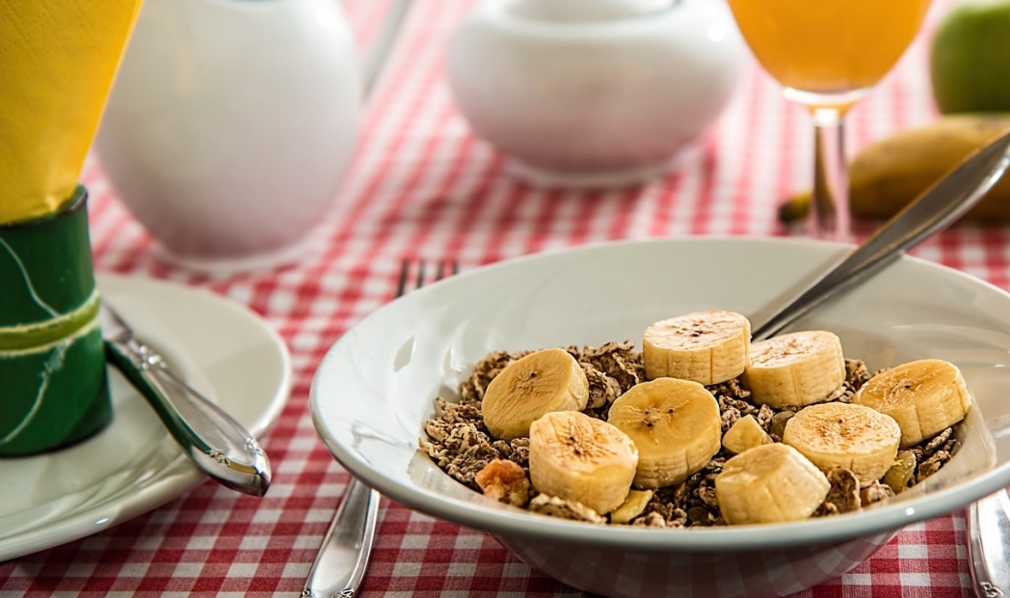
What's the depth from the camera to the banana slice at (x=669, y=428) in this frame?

Approximately 17.7 inches

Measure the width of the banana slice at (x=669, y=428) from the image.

Approximately 1.1 inches

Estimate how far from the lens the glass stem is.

Approximately 26.5 inches

